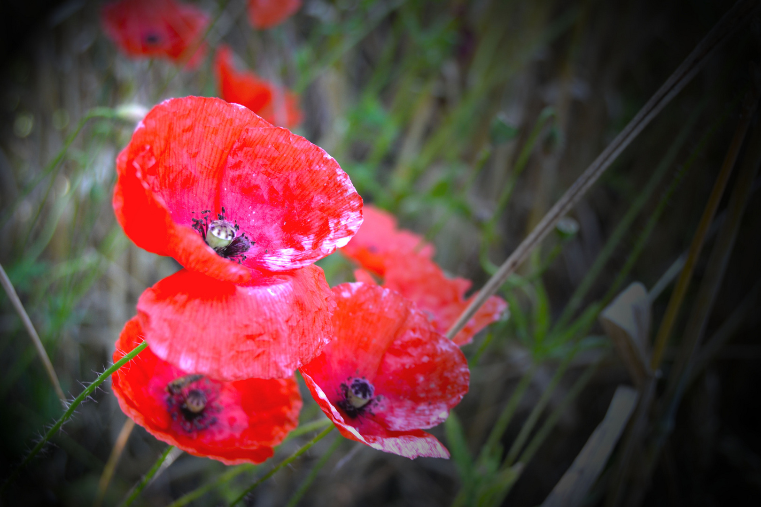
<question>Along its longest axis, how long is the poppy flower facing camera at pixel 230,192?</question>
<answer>approx. 6.9 cm</answer>
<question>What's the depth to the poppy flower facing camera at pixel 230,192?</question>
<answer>approx. 15.3 cm</answer>
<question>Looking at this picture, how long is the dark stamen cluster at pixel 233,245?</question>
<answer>approx. 2.1 cm</answer>
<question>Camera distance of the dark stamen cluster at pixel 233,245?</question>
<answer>approx. 15.5 cm</answer>
